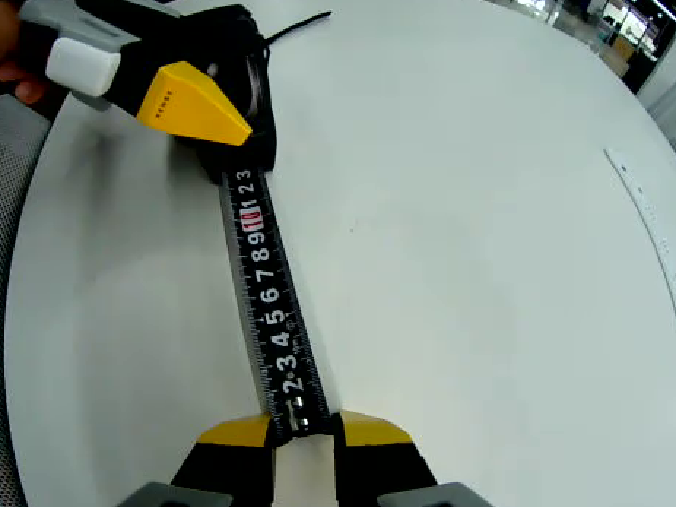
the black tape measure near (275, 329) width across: 24 millimeters
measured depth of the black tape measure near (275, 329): 126 millimeters
